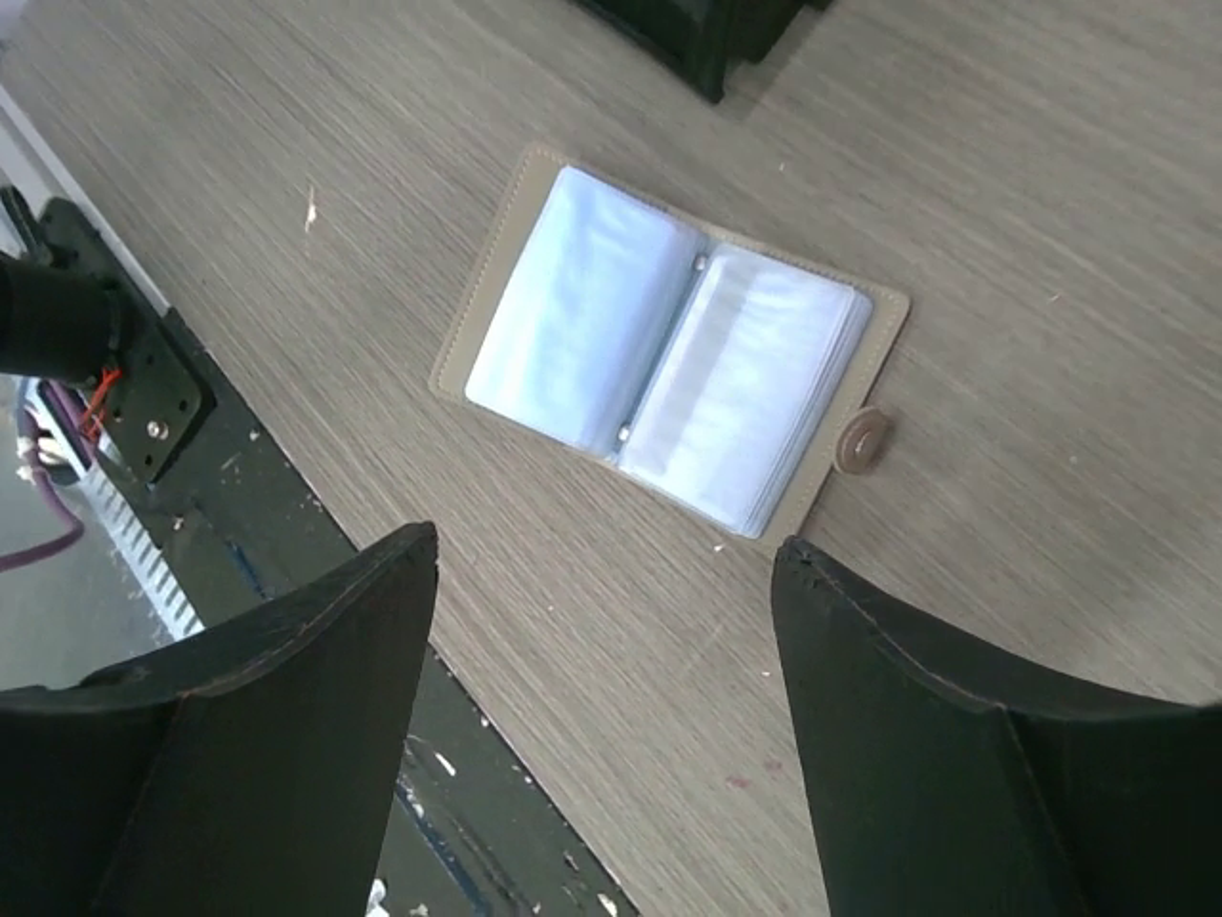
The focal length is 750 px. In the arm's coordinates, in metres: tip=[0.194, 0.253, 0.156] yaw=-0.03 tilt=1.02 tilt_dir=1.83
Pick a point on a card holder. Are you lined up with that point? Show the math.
Card holder: pixel (701, 362)
Where the gripper would land if lowered straight down: (761, 534)
Gap right in the picture: about -0.021 m
Gap up in the picture: about 0.064 m
Picture right, in the arm's axes = (cos(yaw), sin(yaw)) = (cos(-0.03), sin(-0.03)) = (1.000, -0.030)
Picture up, in the arm's axes = (-sin(yaw), cos(yaw)) = (0.030, 1.000)
Move = gap right * picture right + gap up * picture up = -0.021 * (1.000, -0.030) + 0.064 * (0.030, 1.000) = (-0.019, 0.065) m
Goal = tip + move = (0.194, 0.253) + (-0.019, 0.065) = (0.175, 0.318) m
Distance to move = sqrt((-0.019)^2 + 0.065^2) = 0.068 m
Lined up (within 0.02 m)? 0.068 >= 0.02, so no
